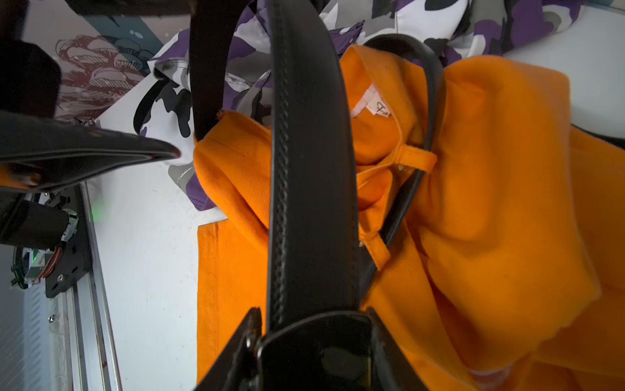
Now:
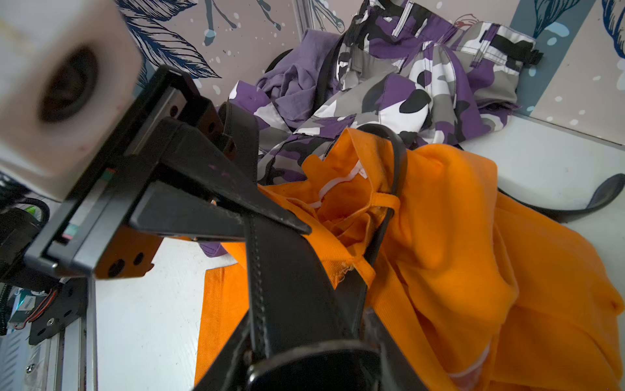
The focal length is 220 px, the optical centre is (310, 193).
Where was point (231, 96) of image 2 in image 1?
hidden
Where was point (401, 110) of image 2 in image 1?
[428, 7]
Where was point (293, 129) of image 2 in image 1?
hidden
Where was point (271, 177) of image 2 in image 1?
[259, 116]
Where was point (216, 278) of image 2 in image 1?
[210, 234]
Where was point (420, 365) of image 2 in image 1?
[433, 357]
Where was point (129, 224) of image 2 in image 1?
moved
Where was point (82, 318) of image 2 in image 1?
[89, 273]
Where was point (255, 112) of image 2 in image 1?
[235, 32]
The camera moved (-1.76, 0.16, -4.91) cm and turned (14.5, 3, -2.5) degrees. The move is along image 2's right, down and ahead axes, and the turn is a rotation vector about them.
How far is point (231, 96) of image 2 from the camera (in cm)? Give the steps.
Same point in image 1: hidden, so can't triangulate
Estimated depth ≈ 48.9 cm
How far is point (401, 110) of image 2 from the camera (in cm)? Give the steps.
Same point in image 1: (428, 7)
Lens distortion: small, but non-square pixels can throw off triangulation
Estimated depth ≈ 30.1 cm
